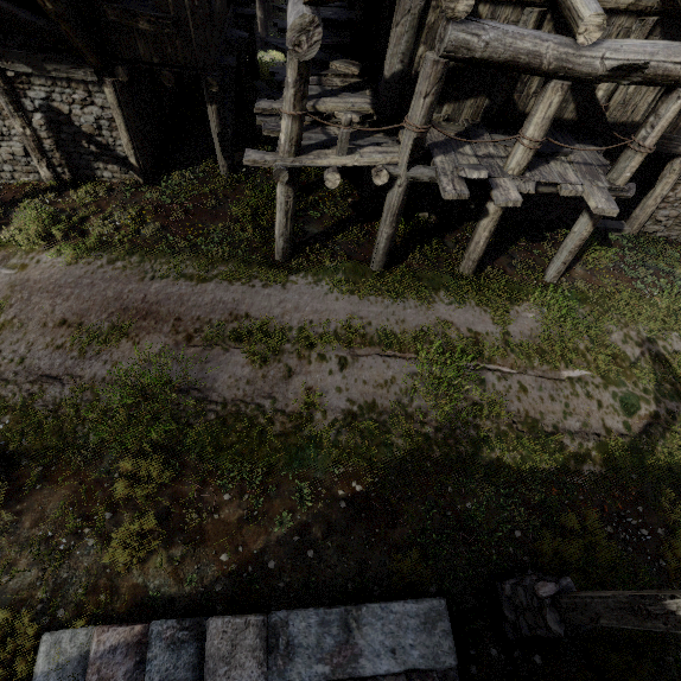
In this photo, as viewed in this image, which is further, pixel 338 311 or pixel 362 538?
pixel 338 311

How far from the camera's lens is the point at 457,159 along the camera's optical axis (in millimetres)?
7927

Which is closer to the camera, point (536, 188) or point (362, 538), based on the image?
point (362, 538)

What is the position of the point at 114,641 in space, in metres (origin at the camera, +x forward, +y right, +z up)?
(4.95, -2.91, -3.88)

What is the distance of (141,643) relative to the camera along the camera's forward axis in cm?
498

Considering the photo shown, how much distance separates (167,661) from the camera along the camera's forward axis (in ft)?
15.5

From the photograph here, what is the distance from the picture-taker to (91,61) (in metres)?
8.29

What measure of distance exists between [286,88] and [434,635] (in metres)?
8.82

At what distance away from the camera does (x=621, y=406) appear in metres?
7.87

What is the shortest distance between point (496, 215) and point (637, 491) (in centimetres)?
617

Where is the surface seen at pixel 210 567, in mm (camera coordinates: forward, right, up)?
(5812, -1970, -3453)

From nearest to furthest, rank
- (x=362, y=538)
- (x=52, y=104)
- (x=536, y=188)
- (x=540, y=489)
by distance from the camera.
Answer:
(x=362, y=538)
(x=540, y=489)
(x=536, y=188)
(x=52, y=104)

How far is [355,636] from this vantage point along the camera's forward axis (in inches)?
193

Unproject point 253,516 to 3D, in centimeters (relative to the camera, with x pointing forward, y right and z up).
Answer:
(625, -142, -288)

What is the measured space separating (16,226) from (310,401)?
8.97 m

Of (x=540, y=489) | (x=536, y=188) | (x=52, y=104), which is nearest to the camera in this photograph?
(x=540, y=489)

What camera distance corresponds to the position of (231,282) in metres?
8.66

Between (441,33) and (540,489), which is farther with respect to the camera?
(540,489)

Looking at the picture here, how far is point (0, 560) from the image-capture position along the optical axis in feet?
18.7

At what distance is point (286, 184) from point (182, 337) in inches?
151

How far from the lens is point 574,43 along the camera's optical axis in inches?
243

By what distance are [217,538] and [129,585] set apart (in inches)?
51.4

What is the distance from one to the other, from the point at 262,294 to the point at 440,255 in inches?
190
